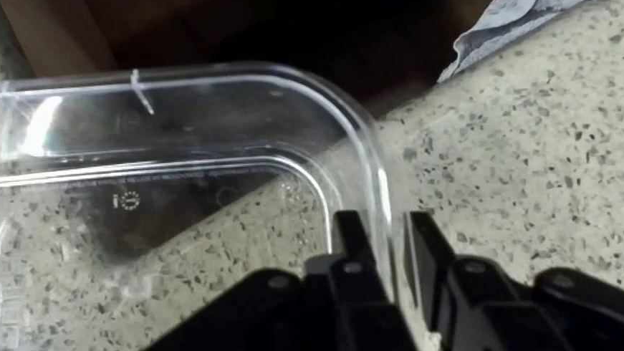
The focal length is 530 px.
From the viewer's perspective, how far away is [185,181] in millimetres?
212

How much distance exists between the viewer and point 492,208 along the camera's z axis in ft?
0.695

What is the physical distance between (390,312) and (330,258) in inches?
1.76

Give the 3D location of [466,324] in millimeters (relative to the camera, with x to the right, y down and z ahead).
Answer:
(36, 35, 123)

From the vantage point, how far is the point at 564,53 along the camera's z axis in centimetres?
22.7

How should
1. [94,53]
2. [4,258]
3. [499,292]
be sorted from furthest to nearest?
1. [94,53]
2. [4,258]
3. [499,292]

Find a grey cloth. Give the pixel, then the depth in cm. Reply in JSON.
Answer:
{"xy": [536, 3], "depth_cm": 33.9}

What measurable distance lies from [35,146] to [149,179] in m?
0.047

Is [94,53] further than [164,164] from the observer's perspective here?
Yes

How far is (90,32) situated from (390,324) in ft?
2.860

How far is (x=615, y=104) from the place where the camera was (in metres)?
0.222

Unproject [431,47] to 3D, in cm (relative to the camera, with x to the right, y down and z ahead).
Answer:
(25.4, -27.2, 114.5)

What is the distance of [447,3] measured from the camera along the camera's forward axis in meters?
1.168

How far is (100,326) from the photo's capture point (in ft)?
0.645

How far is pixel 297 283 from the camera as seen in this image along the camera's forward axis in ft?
0.397

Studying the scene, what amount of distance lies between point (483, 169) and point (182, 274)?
127mm

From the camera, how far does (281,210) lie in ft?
0.689

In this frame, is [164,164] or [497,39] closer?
[164,164]
